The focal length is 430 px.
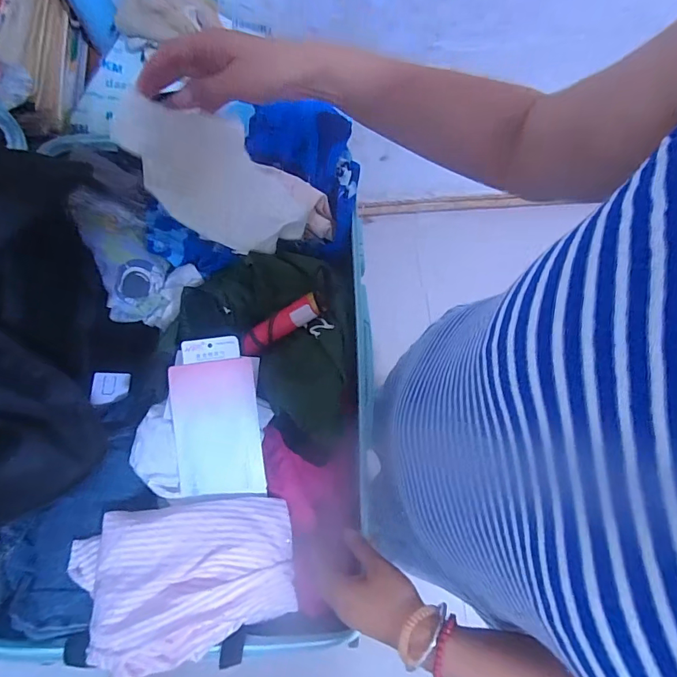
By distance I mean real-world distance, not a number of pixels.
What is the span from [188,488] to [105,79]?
0.689 m

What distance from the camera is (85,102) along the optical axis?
2.377 ft

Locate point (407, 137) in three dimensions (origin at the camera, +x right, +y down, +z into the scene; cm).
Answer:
(6.4, -18.7, 40.7)

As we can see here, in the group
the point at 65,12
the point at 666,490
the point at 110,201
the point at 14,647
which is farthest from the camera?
the point at 65,12

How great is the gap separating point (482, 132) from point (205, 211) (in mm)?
306

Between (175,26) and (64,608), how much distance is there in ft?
2.751

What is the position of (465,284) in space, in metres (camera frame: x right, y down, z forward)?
(0.472, -0.200, 1.627)

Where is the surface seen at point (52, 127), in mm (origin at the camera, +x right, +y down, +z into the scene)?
(-464, -342, 698)

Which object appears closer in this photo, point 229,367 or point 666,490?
point 666,490

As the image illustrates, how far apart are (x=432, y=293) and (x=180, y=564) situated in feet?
4.481

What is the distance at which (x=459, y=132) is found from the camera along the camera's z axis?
15.30 inches

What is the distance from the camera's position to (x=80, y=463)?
0.511 meters

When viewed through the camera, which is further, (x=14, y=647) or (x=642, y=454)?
(x=14, y=647)

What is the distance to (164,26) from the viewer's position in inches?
27.62

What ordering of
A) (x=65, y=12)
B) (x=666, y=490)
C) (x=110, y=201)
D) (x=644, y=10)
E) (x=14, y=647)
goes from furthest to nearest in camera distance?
1. (x=644, y=10)
2. (x=65, y=12)
3. (x=110, y=201)
4. (x=14, y=647)
5. (x=666, y=490)

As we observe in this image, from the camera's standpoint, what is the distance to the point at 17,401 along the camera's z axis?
509 millimetres

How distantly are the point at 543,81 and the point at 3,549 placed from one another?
133.5cm

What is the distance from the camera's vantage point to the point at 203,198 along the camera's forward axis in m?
0.494

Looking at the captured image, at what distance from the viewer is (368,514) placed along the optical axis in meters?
0.514

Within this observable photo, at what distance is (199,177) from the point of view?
480 mm

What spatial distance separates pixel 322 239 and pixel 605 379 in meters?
0.455

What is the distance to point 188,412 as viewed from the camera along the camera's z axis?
1.684ft

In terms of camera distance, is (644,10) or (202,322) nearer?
(202,322)
